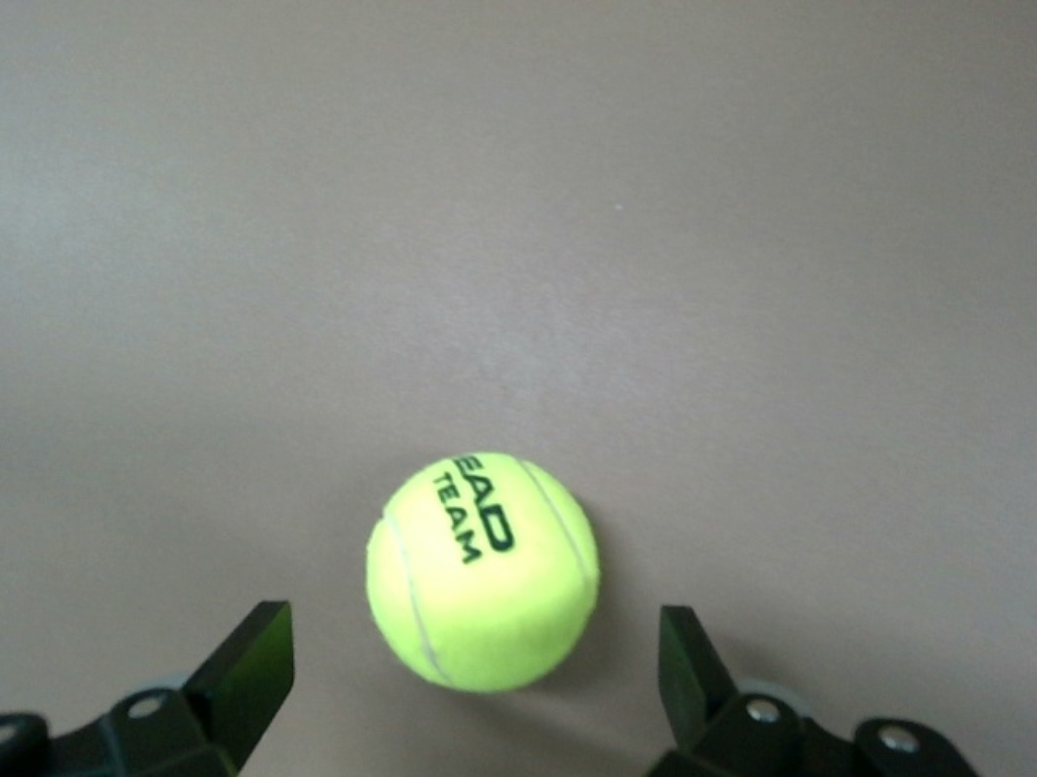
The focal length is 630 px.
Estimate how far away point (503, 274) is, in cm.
22.8
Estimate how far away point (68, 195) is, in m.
0.272
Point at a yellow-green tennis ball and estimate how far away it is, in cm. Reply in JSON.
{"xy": [480, 549], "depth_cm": 16.9}
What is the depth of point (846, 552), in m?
0.193
